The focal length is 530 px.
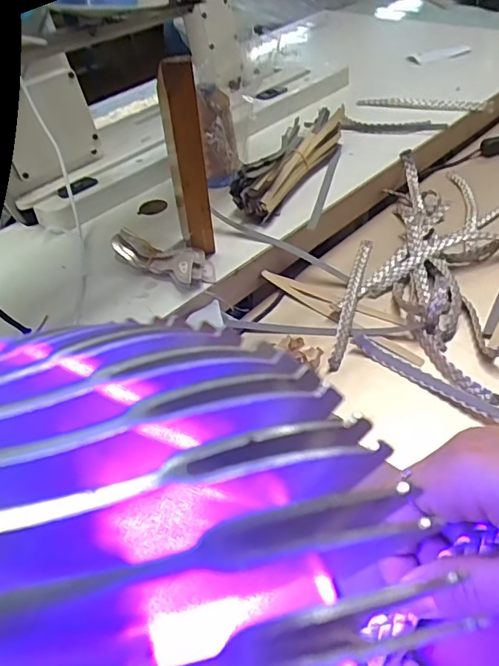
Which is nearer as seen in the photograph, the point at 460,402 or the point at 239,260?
the point at 460,402

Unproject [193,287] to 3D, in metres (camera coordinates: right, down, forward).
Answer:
(-0.054, -0.044, 0.510)

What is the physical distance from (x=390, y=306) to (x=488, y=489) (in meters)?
0.343

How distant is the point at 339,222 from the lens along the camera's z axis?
0.623 metres

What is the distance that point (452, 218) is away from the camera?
588mm

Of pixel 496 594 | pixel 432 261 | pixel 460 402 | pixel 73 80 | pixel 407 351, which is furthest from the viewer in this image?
pixel 73 80

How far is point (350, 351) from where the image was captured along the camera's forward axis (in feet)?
1.567

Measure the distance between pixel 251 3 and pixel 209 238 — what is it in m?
0.888

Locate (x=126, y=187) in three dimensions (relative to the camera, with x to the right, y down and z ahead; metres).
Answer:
(-0.148, -0.175, 0.639)

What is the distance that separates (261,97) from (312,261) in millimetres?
366

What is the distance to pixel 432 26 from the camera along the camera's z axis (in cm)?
104.5

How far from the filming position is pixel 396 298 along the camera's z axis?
0.512 m

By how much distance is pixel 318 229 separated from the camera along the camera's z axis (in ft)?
1.996

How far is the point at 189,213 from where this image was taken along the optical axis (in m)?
0.516

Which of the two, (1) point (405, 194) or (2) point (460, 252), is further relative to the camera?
(1) point (405, 194)

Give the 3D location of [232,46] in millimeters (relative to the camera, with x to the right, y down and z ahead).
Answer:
(-26, -436, 807)

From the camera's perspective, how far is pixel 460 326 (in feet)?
1.607

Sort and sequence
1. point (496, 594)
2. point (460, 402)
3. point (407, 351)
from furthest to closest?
point (407, 351)
point (460, 402)
point (496, 594)

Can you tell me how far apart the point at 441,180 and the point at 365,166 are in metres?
0.160

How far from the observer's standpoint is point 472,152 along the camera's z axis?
2.284 feet

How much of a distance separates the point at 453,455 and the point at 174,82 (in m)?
0.359

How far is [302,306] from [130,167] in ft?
1.008

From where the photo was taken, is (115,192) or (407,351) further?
(115,192)
